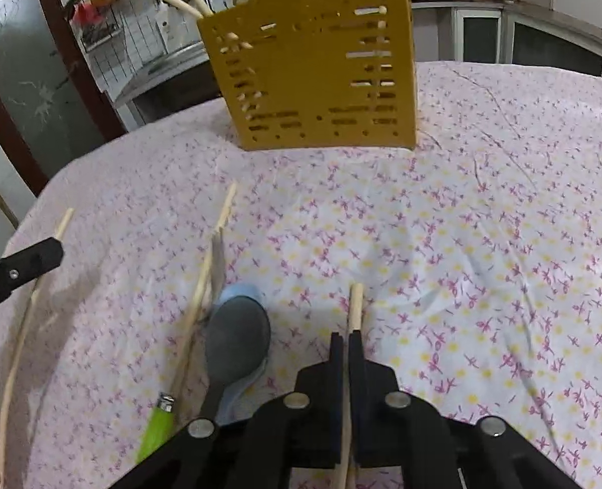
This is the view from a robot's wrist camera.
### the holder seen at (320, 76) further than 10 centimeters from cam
yep

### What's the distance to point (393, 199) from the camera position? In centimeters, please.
~18.1 centimeters

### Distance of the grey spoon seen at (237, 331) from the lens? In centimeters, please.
~14.0 centimeters

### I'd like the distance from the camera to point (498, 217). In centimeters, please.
~15.1 centimeters

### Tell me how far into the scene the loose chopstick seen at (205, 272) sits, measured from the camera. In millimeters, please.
~182 millimeters

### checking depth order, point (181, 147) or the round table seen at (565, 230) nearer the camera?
the round table seen at (565, 230)

